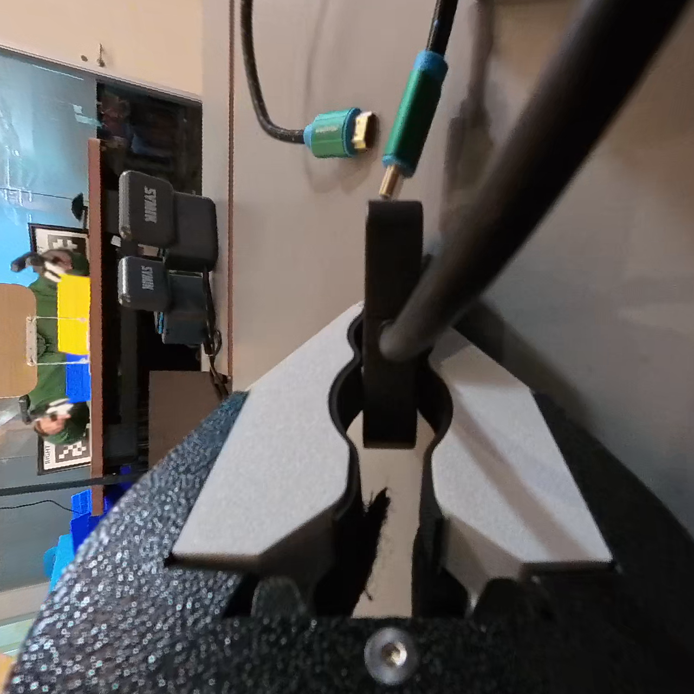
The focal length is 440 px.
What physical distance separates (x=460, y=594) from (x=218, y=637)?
10.1cm

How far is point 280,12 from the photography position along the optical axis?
29.7 centimetres

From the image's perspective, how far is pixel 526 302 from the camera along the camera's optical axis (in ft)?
0.366

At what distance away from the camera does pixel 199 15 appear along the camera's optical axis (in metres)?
3.831

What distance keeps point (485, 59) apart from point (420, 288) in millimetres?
101

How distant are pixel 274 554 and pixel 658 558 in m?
0.056

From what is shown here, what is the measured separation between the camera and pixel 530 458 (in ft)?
0.251

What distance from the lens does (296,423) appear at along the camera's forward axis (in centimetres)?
8.8

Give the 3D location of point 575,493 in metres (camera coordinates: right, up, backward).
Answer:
(0.039, -0.025, -0.070)

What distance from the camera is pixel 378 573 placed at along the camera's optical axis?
0.179m

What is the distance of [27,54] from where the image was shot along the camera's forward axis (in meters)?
3.259

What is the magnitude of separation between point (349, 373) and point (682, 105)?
86mm

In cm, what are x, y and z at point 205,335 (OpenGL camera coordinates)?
(-15.4, 1.2, -49.9)

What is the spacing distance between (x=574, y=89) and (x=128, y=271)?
495mm

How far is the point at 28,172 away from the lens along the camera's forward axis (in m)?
3.349

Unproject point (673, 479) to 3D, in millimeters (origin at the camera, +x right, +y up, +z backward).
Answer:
(63, -26, -79)

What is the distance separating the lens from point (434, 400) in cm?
10.0

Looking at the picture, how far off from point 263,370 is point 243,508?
0.263 meters
